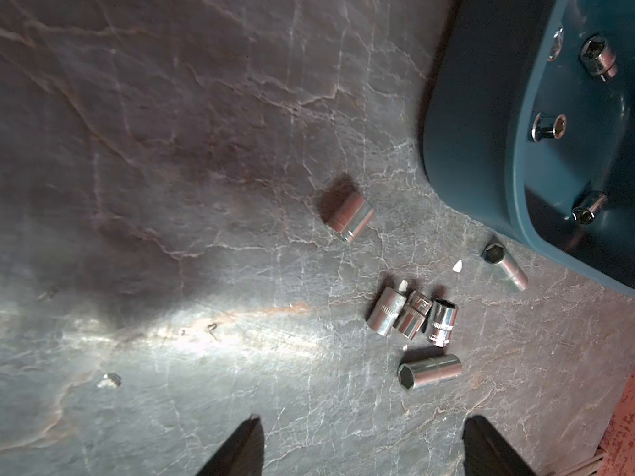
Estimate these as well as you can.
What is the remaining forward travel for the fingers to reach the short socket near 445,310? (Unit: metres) 0.099 m
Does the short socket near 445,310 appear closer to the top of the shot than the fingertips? Yes
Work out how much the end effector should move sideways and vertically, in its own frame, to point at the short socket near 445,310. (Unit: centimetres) Right: 5.2 cm / down: 2.9 cm
